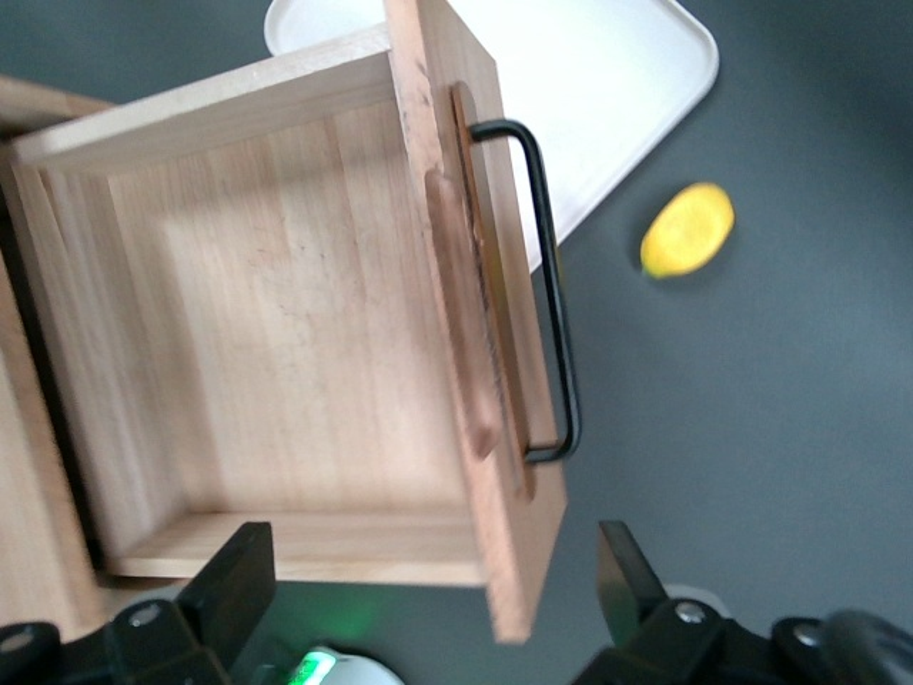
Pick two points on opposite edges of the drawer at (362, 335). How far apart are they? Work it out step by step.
Real span ≈ 29.1 cm
Endpoints: (61, 387), (534, 307)
Span in pixels = sqrt((534 - 61)^2 + (387 - 307)^2) = 480 px
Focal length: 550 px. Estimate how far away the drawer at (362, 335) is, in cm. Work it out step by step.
Distance from the camera = focal length * real span / span in pixels = 550 * 29.1 / 480 = 33.3 cm
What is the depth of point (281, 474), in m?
0.38
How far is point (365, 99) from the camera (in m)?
0.30
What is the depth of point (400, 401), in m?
0.35
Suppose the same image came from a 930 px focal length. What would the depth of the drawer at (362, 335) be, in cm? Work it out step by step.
Distance from the camera = focal length * real span / span in pixels = 930 * 29.1 / 480 = 56.4 cm
